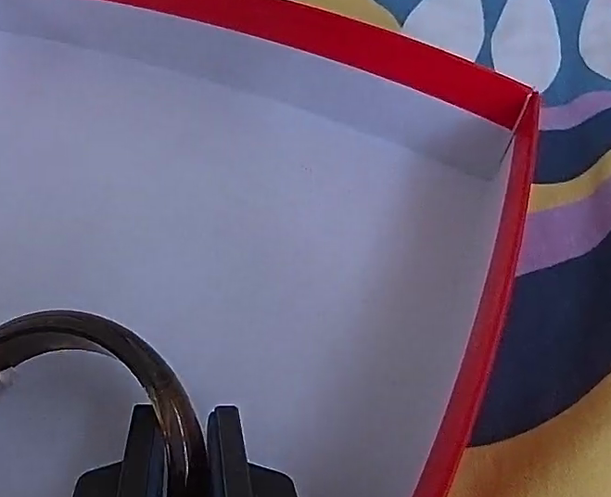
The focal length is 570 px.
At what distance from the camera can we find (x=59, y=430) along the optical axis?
12.2 centimetres

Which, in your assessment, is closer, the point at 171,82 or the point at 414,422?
the point at 414,422

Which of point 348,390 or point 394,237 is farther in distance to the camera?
point 394,237

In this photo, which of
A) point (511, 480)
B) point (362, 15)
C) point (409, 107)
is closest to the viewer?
point (511, 480)

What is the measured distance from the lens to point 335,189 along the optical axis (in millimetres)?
170

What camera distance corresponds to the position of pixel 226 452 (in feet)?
0.32

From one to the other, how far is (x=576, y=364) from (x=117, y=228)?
0.431ft

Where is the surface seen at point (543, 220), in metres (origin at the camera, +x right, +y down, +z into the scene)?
(0.077, -0.009, 0.172)

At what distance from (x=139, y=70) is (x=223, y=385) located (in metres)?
0.12

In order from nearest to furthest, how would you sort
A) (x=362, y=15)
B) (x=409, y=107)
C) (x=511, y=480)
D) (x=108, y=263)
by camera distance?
(x=511, y=480) → (x=108, y=263) → (x=409, y=107) → (x=362, y=15)

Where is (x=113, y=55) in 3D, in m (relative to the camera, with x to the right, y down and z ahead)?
(-0.068, -0.073, 0.195)

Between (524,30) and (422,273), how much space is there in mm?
149

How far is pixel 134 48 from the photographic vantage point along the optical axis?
0.624 feet

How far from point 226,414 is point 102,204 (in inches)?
3.16

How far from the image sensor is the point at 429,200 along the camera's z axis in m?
0.17

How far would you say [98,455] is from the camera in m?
0.12

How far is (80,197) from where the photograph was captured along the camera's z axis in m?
0.16

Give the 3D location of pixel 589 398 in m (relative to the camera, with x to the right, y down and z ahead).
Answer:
(0.072, 0.035, 0.127)

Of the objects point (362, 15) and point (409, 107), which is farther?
point (362, 15)

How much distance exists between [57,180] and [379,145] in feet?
0.34

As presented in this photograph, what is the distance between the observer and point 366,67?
0.17 meters

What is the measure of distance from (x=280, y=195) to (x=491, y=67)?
113 millimetres

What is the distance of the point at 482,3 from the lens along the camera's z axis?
9.61 inches
